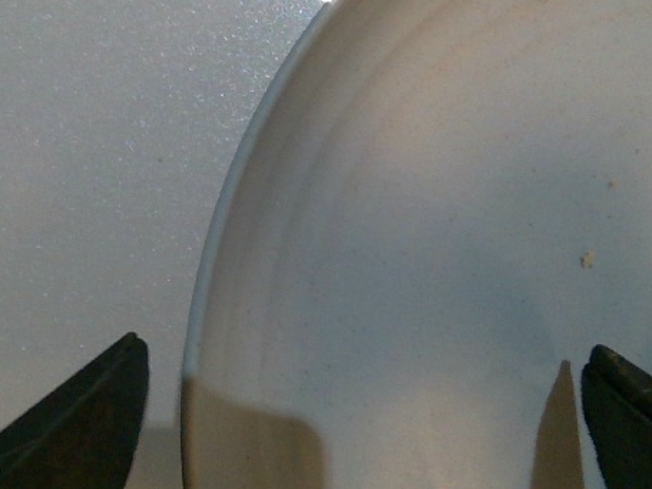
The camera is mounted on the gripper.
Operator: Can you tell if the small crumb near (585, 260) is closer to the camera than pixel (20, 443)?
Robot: no
